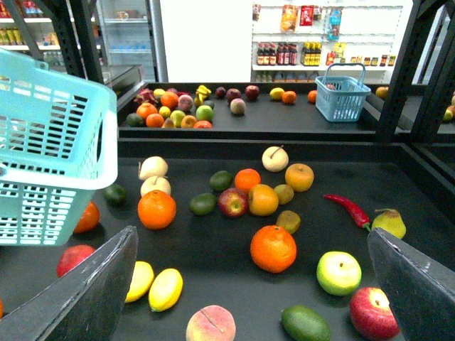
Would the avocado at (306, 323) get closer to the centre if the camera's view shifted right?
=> Yes
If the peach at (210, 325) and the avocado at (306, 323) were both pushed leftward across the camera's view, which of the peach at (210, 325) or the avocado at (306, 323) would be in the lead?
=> The peach
